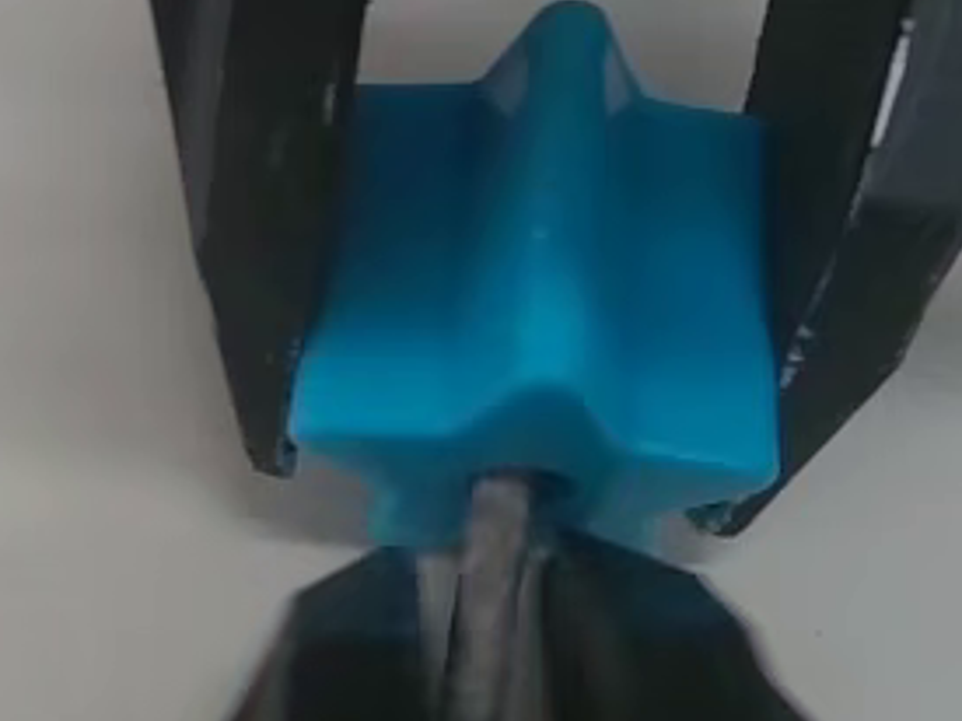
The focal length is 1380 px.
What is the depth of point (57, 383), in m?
0.109
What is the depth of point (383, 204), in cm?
9.3
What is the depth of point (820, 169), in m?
0.087
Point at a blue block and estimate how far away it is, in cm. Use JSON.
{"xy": [543, 306], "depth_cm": 8.2}
